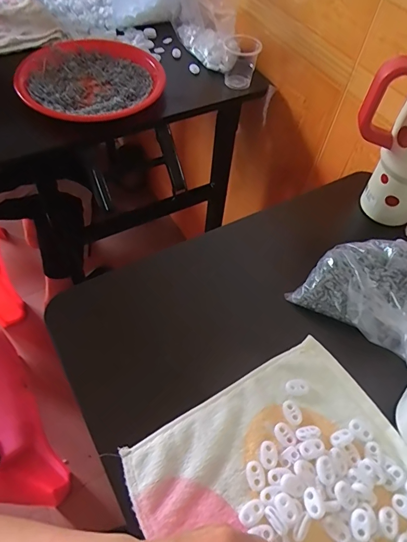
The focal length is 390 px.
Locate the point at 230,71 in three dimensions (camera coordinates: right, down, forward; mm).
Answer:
(50, -364, 718)

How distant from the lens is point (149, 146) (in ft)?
4.83

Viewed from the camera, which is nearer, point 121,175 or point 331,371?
point 331,371

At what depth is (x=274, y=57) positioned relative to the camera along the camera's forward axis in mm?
698

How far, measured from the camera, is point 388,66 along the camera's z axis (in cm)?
39.6

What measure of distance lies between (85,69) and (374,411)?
2.283ft

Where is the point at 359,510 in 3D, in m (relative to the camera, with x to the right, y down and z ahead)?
(0.126, 0.193, 0.319)

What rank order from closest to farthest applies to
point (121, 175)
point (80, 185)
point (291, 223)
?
point (291, 223)
point (80, 185)
point (121, 175)

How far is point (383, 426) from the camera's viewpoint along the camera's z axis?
1.213 feet

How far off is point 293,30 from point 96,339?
57.5cm

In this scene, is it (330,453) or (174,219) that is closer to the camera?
(330,453)

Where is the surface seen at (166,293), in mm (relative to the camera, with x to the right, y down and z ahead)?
(-48, 29, 512)

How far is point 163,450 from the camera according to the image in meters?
0.34

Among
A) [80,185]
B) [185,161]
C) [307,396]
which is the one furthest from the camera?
[185,161]

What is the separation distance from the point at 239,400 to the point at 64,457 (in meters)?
0.86

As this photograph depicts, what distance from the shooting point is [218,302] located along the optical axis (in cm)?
55.0

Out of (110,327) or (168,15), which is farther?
(168,15)

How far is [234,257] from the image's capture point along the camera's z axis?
54.1 cm

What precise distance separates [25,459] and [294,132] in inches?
31.48

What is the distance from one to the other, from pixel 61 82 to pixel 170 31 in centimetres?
27.1

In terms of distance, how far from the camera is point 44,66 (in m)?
0.66

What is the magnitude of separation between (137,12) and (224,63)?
0.23 meters

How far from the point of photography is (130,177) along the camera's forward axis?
5.048 feet
